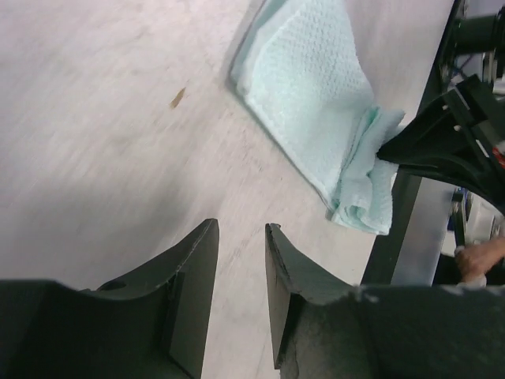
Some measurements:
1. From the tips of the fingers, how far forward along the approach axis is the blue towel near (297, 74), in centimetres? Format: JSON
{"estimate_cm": 12.7}
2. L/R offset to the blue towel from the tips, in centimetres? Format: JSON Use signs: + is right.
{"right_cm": 3.6}
